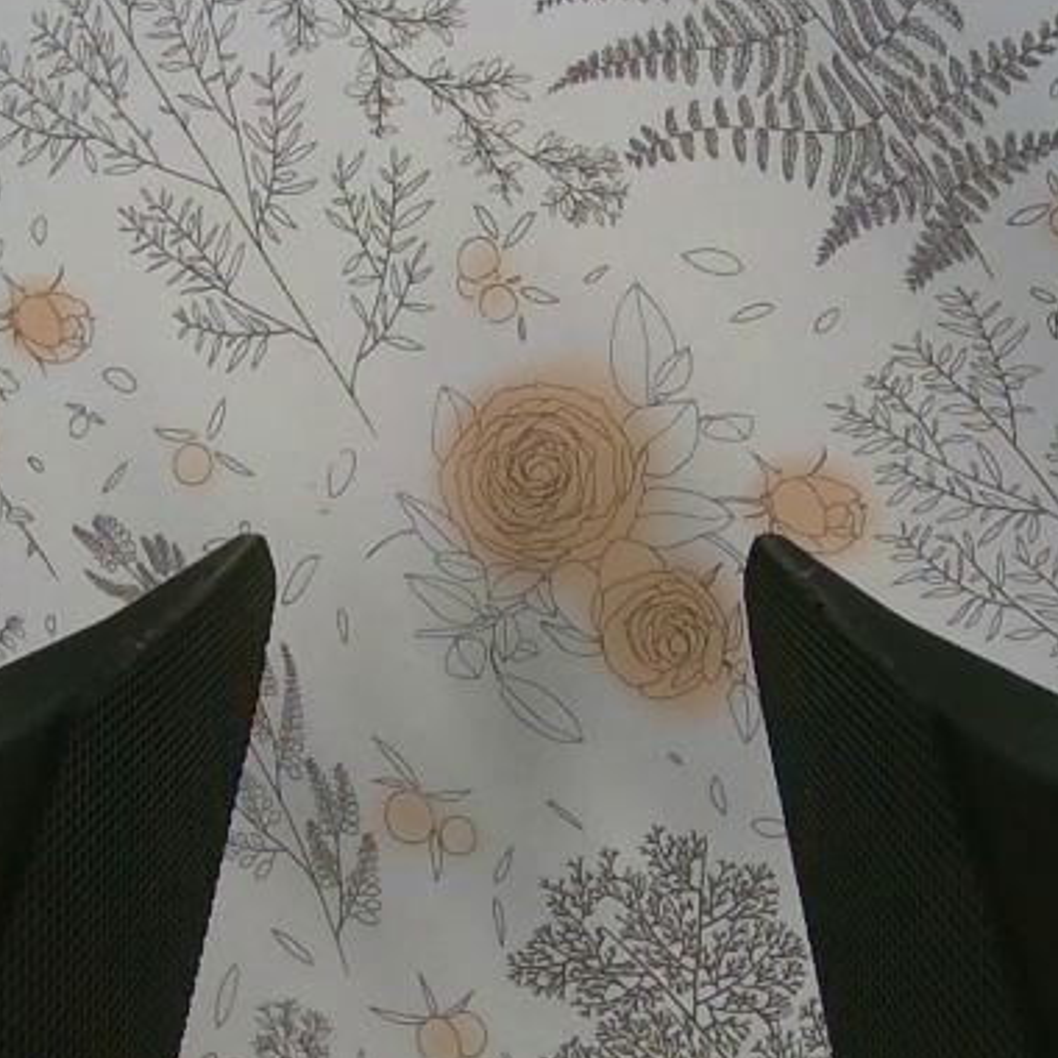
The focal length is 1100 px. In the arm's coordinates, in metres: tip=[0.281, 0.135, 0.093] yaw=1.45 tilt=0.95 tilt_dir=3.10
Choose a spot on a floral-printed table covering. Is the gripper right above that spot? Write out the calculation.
Floral-printed table covering: pixel (510, 176)
Going straight down, the gripper lands at: (553, 537)
Error right in the image ~ -0.008 m
Error up in the image ~ 0.077 m
Image right, in the arm's axes = (cos(yaw), sin(yaw)) = (cos(1.45), sin(1.45)) = (0.121, 0.993)
Image up, in the arm's axes = (-sin(yaw), cos(yaw)) = (-0.993, 0.121)
Move = error right * image right + error up * image up = -0.008 * (0.121, 0.993) + 0.077 * (-0.993, 0.121) = (-0.077, 0.001) m
New position = tip + move = (0.281, 0.135) + (-0.077, 0.001) = (0.204, 0.136) m
Distance to move = sqrt((-0.077)**2 + 0.001**2) = 0.077 m
Lined up (within 0.02 m)? 0.077 >= 0.02, so no
